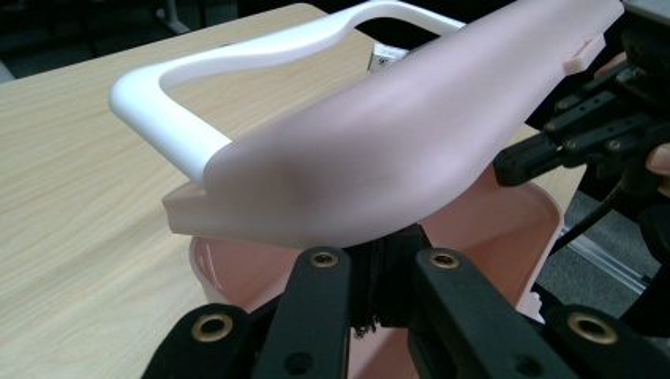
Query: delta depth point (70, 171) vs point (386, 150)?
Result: 26.9 centimetres
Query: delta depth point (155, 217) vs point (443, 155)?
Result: 24.6 centimetres
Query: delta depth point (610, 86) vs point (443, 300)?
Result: 17.2 centimetres
